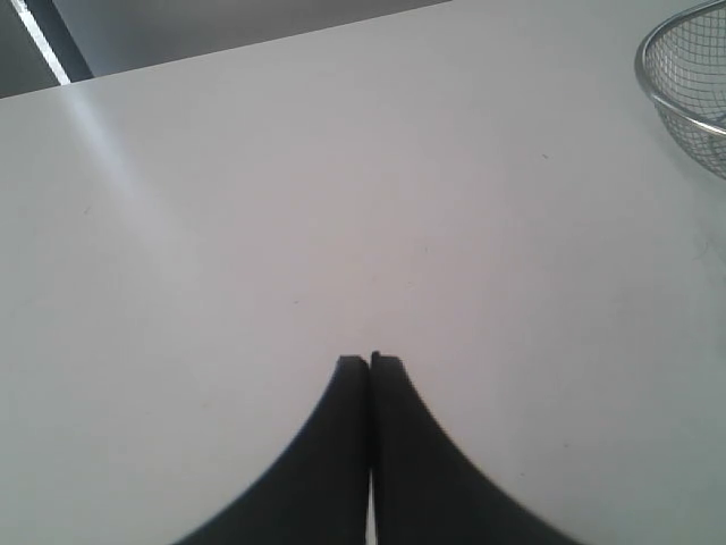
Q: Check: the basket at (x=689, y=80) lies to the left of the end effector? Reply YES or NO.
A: NO
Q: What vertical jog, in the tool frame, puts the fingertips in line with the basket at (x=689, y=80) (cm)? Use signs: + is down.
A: -4
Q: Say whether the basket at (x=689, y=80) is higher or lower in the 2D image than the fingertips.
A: higher
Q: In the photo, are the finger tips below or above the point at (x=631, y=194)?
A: below
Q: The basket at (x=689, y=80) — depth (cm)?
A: 41
